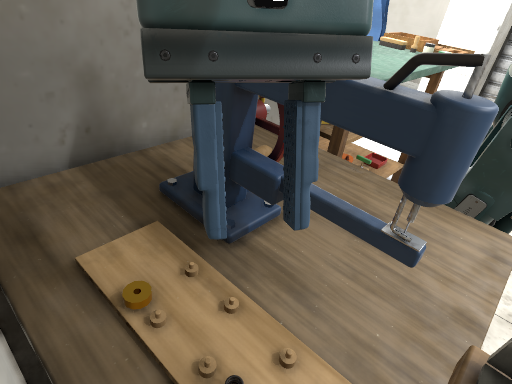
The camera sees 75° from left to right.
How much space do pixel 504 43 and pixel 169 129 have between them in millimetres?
2959

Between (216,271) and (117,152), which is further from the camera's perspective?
(117,152)

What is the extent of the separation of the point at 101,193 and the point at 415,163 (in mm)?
395

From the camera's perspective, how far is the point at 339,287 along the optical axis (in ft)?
1.207

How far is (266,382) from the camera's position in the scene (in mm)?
265

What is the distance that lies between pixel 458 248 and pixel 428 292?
114 millimetres

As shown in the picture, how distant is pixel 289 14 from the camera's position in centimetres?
15.3

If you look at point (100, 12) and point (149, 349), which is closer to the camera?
point (149, 349)

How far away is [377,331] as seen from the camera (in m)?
0.326

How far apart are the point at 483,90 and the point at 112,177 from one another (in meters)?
3.127

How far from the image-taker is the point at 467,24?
2.345 metres

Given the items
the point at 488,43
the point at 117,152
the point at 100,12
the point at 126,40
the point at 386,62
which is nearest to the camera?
the point at 100,12

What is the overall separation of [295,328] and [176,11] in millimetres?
280

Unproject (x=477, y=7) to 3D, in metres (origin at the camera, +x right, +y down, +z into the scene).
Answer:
(1.504, -1.253, 2.277)

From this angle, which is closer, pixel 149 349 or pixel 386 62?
pixel 149 349

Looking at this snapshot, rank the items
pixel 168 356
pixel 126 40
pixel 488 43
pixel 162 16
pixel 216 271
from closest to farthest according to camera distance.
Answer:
pixel 162 16, pixel 168 356, pixel 216 271, pixel 126 40, pixel 488 43

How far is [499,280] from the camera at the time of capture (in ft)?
1.335

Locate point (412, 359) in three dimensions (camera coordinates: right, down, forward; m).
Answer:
(0.142, 0.152, 0.305)

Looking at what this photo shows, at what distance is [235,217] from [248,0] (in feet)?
0.995

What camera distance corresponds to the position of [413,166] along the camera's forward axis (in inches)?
9.84

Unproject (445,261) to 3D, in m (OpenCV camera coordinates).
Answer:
(0.240, 0.088, 0.425)

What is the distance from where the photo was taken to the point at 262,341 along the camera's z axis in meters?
0.294

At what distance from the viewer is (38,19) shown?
414mm
